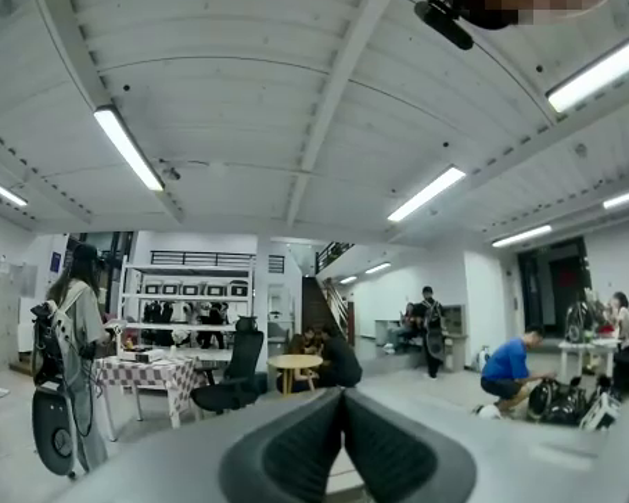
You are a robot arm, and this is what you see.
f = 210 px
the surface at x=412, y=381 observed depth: 9.3 feet
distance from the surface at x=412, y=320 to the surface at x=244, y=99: 15.1 feet
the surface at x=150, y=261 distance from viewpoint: 21.1 feet
